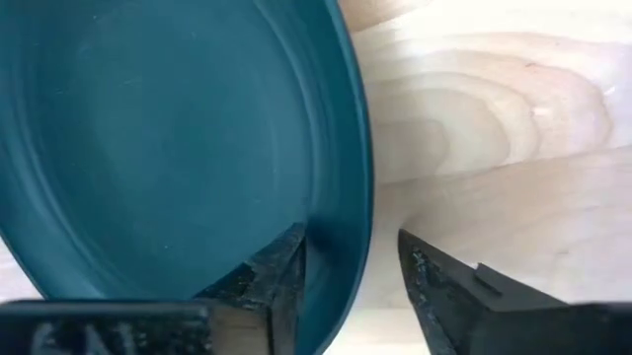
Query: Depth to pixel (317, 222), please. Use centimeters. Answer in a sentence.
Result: From where the picture was taken, pixel (317, 222) is about 10.7 cm away.
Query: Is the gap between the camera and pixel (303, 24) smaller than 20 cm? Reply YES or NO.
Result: YES
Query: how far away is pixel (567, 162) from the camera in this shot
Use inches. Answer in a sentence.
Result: From where the picture was taken, pixel (567, 162) is about 3.3 in away.
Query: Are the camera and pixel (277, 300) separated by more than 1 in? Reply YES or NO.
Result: YES
